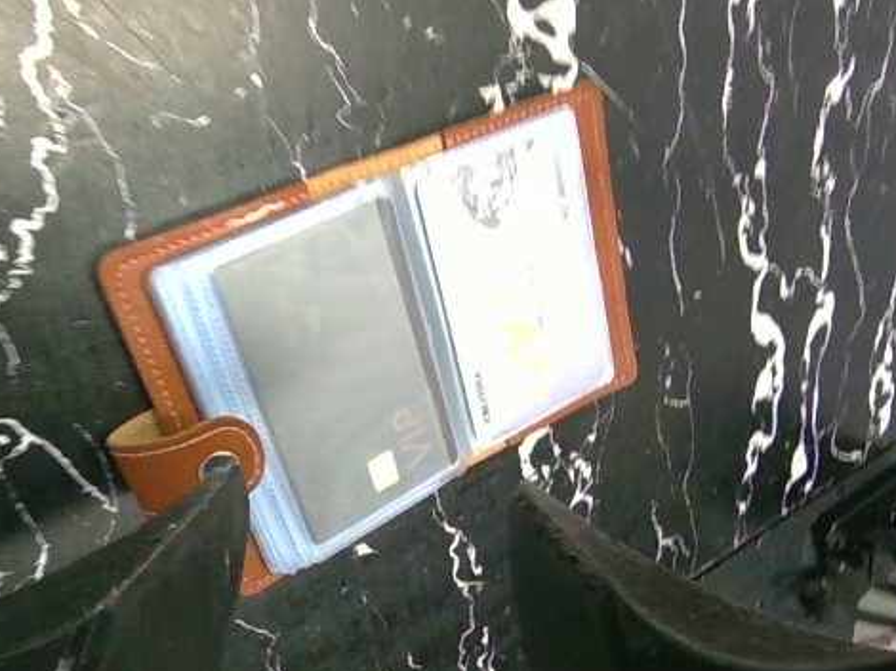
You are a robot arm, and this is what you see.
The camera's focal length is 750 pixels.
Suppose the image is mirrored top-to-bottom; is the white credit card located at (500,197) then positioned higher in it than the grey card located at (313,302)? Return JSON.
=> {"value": "no"}
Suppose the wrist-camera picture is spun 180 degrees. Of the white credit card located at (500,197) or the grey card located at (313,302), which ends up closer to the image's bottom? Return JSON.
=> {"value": "the white credit card"}
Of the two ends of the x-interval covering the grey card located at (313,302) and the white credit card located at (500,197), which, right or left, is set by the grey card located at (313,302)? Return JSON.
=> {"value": "left"}
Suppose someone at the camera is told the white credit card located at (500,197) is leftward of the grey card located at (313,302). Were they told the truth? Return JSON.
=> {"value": "no"}
